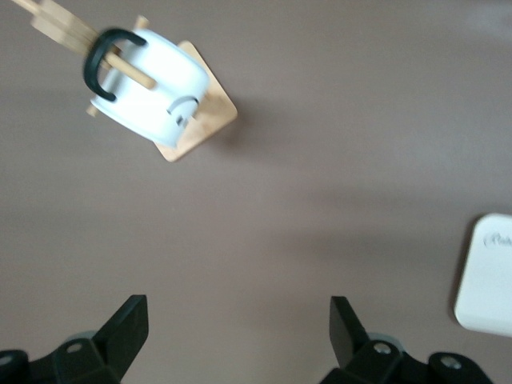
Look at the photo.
1. Compute the up-down displacement of the white cup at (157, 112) from the gripper's pointing axis in the gripper frame.
Up by 130 millimeters
2. how much left or right till im lined up with the black handle
Left by 112 millimeters
3. How far to the side of the end effector does the white cup lie?
Left by 87 millimeters
4. Would moving the gripper 60 millimeters in its pointing direction leave it still before the black handle? Yes or no?
Yes
